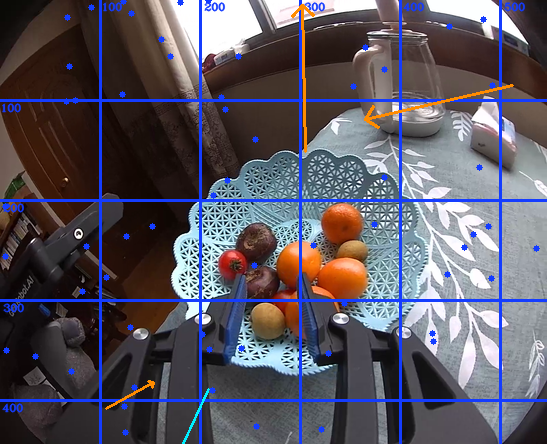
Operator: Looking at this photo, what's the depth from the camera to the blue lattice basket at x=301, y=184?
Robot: 237 mm.
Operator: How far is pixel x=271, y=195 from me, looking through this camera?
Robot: 243 mm.
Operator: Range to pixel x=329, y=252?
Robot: 200 mm.
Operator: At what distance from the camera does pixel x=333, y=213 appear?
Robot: 185 mm.
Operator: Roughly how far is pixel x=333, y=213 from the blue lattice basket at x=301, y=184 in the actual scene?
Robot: 67 mm.
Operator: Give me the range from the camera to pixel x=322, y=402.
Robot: 114 mm.
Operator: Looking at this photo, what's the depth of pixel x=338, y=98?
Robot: 526 mm.
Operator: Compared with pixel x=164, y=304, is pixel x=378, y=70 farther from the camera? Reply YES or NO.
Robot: NO.
